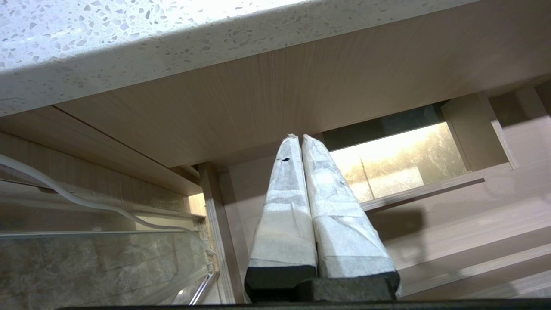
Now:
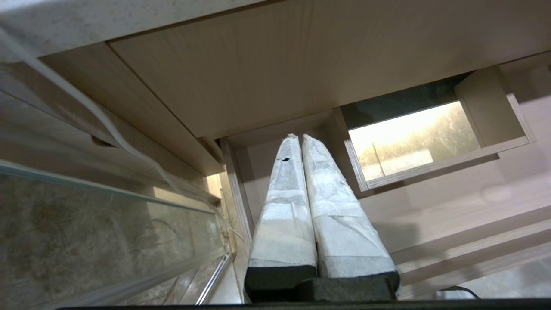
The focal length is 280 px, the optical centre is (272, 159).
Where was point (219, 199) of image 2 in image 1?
[204, 217]
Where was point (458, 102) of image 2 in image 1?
[445, 123]
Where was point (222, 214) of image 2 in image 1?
[206, 232]
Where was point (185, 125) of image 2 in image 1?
[154, 158]
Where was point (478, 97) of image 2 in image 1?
[464, 120]
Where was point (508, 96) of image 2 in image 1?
[492, 122]
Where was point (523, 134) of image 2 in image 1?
[507, 160]
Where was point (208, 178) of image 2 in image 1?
[190, 198]
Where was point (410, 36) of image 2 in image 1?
[380, 75]
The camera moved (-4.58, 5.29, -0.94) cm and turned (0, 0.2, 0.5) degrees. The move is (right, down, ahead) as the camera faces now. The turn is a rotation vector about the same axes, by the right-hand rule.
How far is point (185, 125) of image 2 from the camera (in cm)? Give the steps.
Same point in image 1: (154, 158)
Lens distortion: small
Without the rotation = (154, 158) rotated by (0, -0.2, -0.5) degrees = (153, 159)
Disparity in y = 159 - 125 = 34 px
Pixels from centre = 159 - 159 = 0 px
Depth = (focal length · move down - pixels from centre · move ahead) / disparity = (280 · 5.29 - 0 · (-0.94)) / 34 = (1481.2 - 0) / 34 = 1481.2 / 34 = 43.6 cm
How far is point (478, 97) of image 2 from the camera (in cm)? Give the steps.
Same point in image 1: (464, 120)
Lens distortion: small
Without the rotation = (464, 120) rotated by (0, -0.2, -0.5) degrees = (462, 118)
Disparity in y = 118 - 97 = 21 px
Pixels from centre = 118 - 159 = -41 px
Depth = (focal length · move down - pixels from centre · move ahead) / disparity = (280 · 5.29 - (-41) · (-0.94)) / 21 = (1481.2 - 38.54) / 21 = 1442.66 / 21 = 68.7 cm
